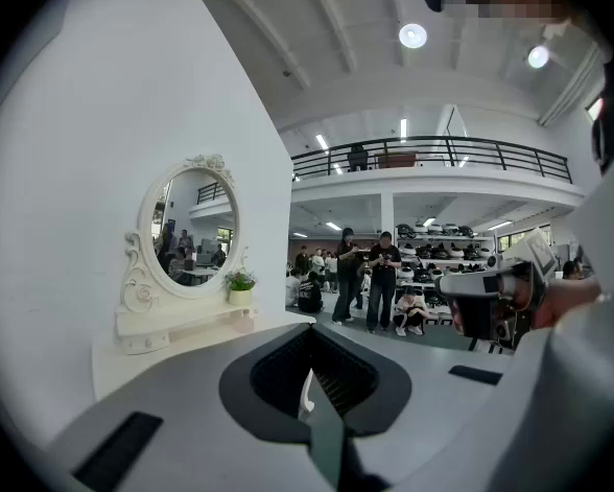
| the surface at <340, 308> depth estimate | 2.5 meters |
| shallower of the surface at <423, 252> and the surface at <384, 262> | The surface at <384, 262> |
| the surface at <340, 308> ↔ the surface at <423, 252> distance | 1.8 meters |
